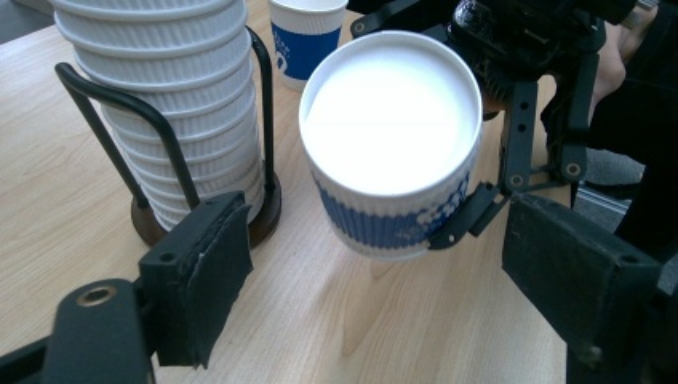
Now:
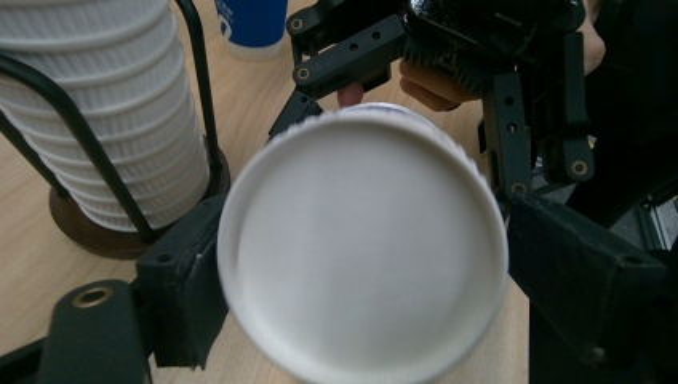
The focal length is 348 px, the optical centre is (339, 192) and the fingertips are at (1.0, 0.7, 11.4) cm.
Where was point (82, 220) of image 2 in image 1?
[156, 227]
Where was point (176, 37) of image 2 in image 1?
[251, 77]
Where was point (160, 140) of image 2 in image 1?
[230, 162]
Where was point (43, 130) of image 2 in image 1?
[143, 151]
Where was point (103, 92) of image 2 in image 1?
[194, 122]
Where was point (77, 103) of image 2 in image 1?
[174, 131]
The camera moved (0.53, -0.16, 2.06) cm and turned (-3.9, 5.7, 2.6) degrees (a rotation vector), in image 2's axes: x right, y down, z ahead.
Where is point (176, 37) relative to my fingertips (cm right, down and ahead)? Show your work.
Match in image 1: (251, 77)
Lens distortion: small
Without the rotation = (251, 77) rotated by (3.9, -5.7, -2.6) degrees = (204, 51)
Parallax in x = 204 - 176 = 28 px
Pixels from centre = 204 - 339 = -135 px
Depth = (focal length × move right - pixels from centre × move ahead) / parallax = (348 × 0.53 - (-135) × 2.06) / 28 = (184.44 - (-278.1)) / 28 = 462.54 / 28 = 16.5 cm
Right of the camera = (x - centre x) × depth / focal length = (176 - 339) × 16.5 / 348 = -7.7 cm
Down from the camera = (y - centre y) × depth / focal length = (37 - 192) × 16.5 / 348 = -7.3 cm
Offset = (right, down, depth) - fingertips = (-7.7, -7.3, 16.5) - (1.0, 0.7, 11.4) = (-8.7, -8.0, 5.1) cm
Is that point where the fingertips would close? no
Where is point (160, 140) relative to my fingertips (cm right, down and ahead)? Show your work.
Match in image 1: (230, 162)
Lens distortion: small
Without the rotation = (230, 162) rotated by (3.9, -5.7, -2.6) degrees = (188, 142)
Parallax in x = 188 - 160 = 28 px
Pixels from centre = 188 - 339 = -151 px
Depth = (focal length × move right - pixels from centre × move ahead) / parallax = (348 × 0.53 - (-151) × 2.06) / 28 = (184.44 - (-311.06)) / 28 = 495.5 / 28 = 17.7 cm
Right of the camera = (x - centre x) × depth / focal length = (160 - 339) × 17.7 / 348 = -9.1 cm
Down from the camera = (y - centre y) × depth / focal length = (140 - 192) × 17.7 / 348 = -2.6 cm
Offset = (right, down, depth) - fingertips = (-9.1, -2.6, 17.7) - (1.0, 0.7, 11.4) = (-10.1, -3.3, 6.3) cm
Is that point where the fingertips would close? no
